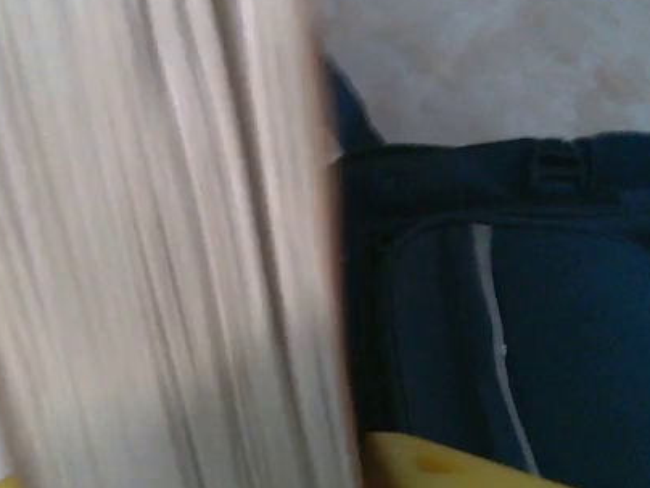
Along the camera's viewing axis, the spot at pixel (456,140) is 39.6 cm out.
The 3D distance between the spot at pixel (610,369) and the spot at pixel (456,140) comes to 17.0 cm.
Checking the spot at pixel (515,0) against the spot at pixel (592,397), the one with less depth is the spot at pixel (592,397).
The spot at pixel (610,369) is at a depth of 27.8 cm.
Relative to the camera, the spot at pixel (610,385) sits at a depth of 27.4 cm.
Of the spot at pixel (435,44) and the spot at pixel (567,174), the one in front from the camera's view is the spot at pixel (567,174).
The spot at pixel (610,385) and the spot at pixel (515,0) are 32.3 cm apart.
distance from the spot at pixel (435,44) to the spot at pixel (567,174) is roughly 14.3 cm
